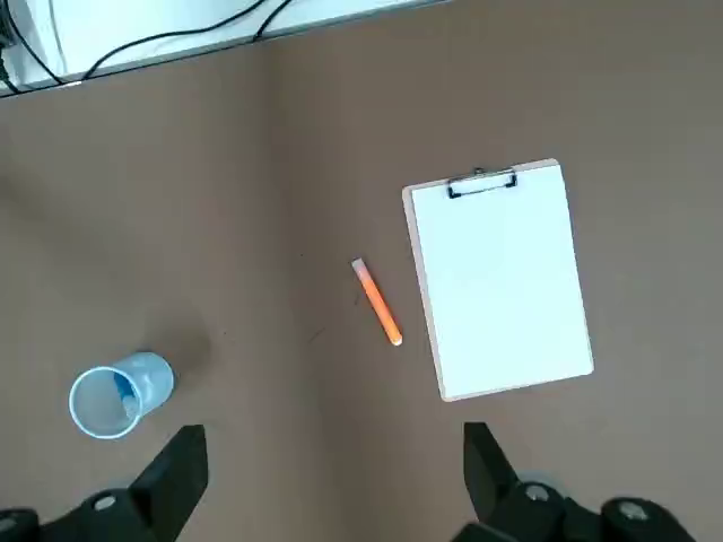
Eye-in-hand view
Q: How far back from the lens is the orange pencil at [377, 302]? [centimetres]
A: 61.2 centimeters
Q: How far back from the lens is the clipboard at [497, 283]? [centimetres]
A: 61.2 centimeters
Q: How far back from the lens is the blue cup at [150, 381]? [centimetres]
A: 56.6 centimeters
Q: Wider than 37 centimeters? I mean the clipboard at [497, 283].
A: no
